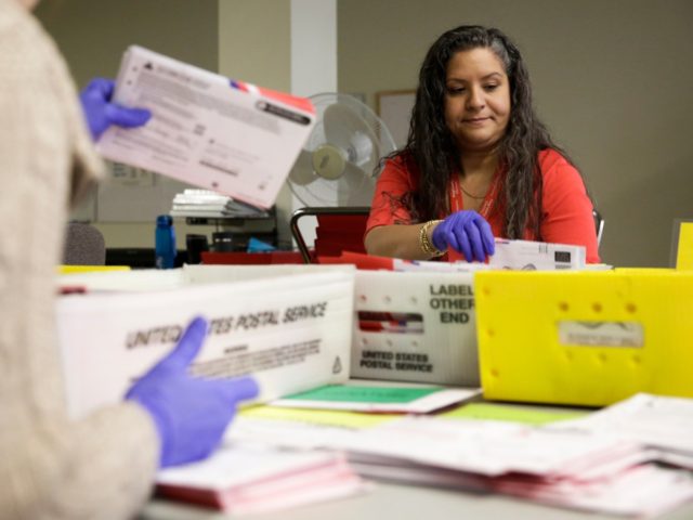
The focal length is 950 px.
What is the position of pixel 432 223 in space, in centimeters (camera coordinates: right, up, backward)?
(19, 8, -214)

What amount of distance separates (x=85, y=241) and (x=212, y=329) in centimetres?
203

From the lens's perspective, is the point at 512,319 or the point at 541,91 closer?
the point at 512,319

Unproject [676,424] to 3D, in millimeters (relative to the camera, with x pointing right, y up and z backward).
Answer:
(349, -174, -1006)

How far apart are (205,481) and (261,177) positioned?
1.60 feet

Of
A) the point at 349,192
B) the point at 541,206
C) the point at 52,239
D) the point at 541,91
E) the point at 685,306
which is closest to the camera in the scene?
the point at 52,239

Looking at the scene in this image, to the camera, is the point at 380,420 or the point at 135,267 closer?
the point at 380,420

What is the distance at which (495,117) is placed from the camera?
2363 mm

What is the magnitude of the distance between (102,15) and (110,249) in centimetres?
176

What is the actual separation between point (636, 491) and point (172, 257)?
3.84 meters

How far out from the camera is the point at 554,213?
7.54 ft

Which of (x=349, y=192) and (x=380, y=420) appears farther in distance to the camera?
(x=349, y=192)

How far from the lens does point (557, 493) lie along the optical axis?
2.68 ft

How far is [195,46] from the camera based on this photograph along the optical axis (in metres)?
6.03

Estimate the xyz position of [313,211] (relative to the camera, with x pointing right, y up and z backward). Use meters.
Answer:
(-0.11, 0.17, -3.26)

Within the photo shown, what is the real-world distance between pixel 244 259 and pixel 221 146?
7.59ft

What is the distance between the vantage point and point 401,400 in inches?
47.0

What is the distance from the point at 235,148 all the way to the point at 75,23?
18.7 ft

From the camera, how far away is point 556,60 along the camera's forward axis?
197 inches

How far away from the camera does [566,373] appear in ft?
3.91

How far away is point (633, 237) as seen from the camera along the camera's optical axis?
487 cm

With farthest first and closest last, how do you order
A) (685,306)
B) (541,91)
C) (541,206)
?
(541,91)
(541,206)
(685,306)

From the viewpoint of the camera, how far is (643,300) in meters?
1.16
